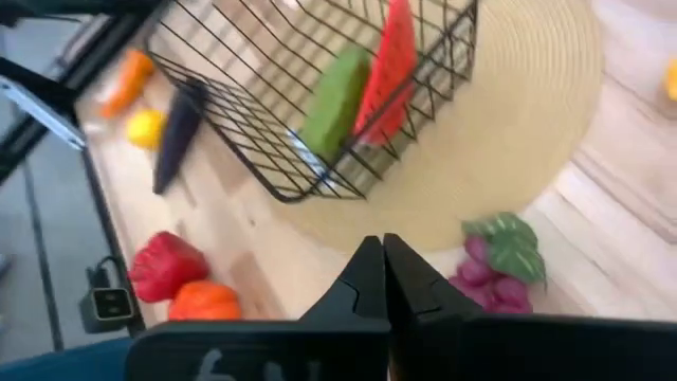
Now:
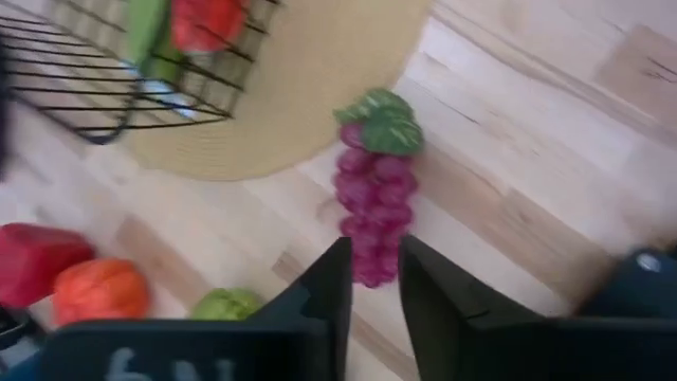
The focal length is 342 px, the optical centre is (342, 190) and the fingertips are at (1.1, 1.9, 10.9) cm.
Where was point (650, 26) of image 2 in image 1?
out of view
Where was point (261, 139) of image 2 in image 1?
[386, 224]
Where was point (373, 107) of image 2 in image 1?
[500, 227]
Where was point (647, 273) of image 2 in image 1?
out of view
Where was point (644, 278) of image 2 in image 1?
out of view
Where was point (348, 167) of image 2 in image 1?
[468, 277]
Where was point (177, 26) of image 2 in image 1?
[357, 122]
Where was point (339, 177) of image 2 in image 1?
[456, 280]
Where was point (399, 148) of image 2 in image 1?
[523, 274]
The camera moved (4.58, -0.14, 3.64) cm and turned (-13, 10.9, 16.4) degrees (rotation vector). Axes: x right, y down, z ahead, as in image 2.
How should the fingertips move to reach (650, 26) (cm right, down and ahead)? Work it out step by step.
In image 1: out of view, so can't triangulate
Depth: about 21.9 cm
Right of the camera: about 19.9 cm
Down from the camera: about -10.6 cm
From the fingertips = (right, down, depth) - fingertips = (19.9, -10.6, 21.9) - (1.1, 1.9, 10.9) = (18.8, -12.5, 11.0) cm
Is that point where the fingertips would close? no
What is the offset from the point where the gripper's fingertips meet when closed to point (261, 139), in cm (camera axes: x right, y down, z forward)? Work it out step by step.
In image 1: (386, 224)
Lens distortion: small
With the camera's turn undone = (386, 224) rotated by (13, -10.9, -16.4) degrees = (318, 142)
Shift in x = 318 - 261 = 57 px
Pixels from centre = 318 - 342 = -24 px
Depth = (focal length * move right - pixels from centre * move ahead) / shift = (342 * 4.58 - (-24) * 3.64) / 57 = (1566.36 - (-87.36)) / 57 = 1653.72 / 57 = 29.0 cm
Right of the camera = (x - centre x) * depth / focal length = (261 - 342) * 29.0 / 342 = -6.9 cm
Down from the camera = (y - centre y) * depth / focal length = (139 - 190) * 29.0 / 342 = -4.3 cm
From the fingertips = (right, down, depth) - fingertips = (-6.9, -4.3, 29.0) - (1.1, 1.9, 10.9) = (-8.0, -6.2, 18.1) cm
Is that point where the fingertips would close? no
